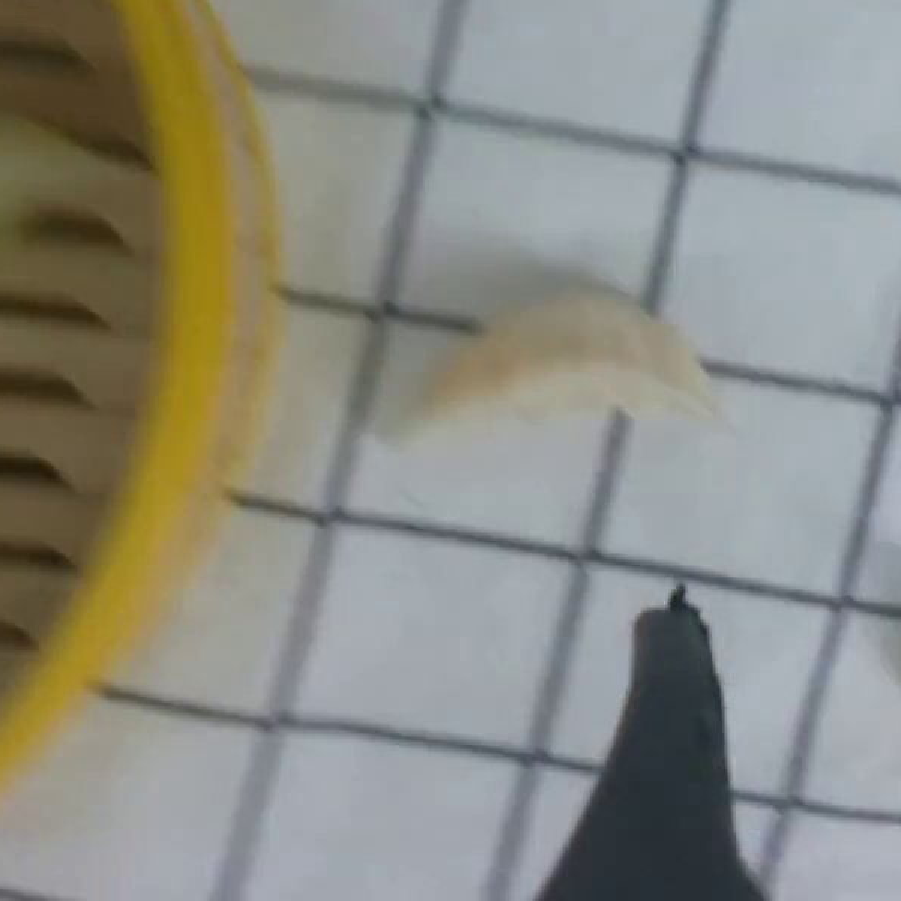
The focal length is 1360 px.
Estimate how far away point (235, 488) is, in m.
0.243
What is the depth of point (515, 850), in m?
0.248
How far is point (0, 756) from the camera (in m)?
0.180
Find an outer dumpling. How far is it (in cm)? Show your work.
Pixel: (574, 355)
Opposite edges: (550, 301), (557, 414)
Size in the image = √((557 - 550)² + (414 - 301)²) = 113 px
Physical size ≈ 2.0 cm
Depth = focal length · physical size / size in the image = 1360 · 2.0 / 113 = 24.1 cm
